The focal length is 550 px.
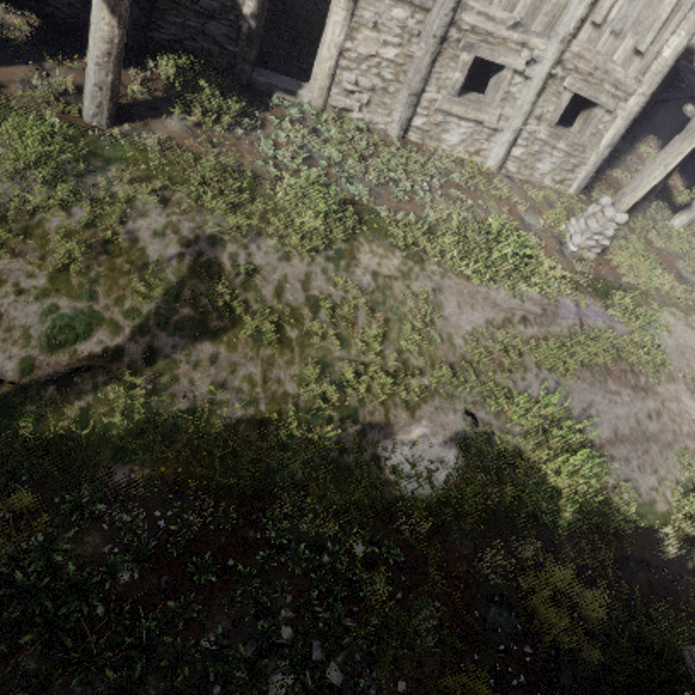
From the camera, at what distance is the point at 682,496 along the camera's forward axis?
28.2ft

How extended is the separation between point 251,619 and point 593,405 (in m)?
6.11

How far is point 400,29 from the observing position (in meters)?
9.23

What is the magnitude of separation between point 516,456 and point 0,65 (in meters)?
9.31

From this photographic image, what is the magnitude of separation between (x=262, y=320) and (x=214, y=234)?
1472 millimetres

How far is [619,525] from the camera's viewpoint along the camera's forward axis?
8.07 metres

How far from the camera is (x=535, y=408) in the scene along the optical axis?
25.6ft

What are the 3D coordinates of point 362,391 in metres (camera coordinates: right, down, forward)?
(0.23, 0.54, 7.24)

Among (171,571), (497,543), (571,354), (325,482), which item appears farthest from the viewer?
(571,354)

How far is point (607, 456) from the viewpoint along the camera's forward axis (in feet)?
27.5

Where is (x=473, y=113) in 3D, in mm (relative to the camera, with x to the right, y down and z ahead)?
(2621, -4846, 10623)

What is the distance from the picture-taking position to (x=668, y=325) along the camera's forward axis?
11164 mm

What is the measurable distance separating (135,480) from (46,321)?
198 centimetres

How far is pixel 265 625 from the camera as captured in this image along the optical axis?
5714 millimetres

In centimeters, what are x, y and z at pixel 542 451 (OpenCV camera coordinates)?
(278, 145, 777)

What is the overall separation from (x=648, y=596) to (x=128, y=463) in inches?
273

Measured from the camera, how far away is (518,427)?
25.8 feet

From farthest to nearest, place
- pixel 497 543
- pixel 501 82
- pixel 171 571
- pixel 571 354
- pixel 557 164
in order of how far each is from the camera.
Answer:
pixel 557 164 > pixel 501 82 > pixel 571 354 > pixel 497 543 > pixel 171 571

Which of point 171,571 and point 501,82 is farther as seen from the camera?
point 501,82

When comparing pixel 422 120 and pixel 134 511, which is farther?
pixel 422 120

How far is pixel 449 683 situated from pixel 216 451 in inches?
135

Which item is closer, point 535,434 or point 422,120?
point 535,434

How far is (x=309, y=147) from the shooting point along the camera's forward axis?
31.8ft
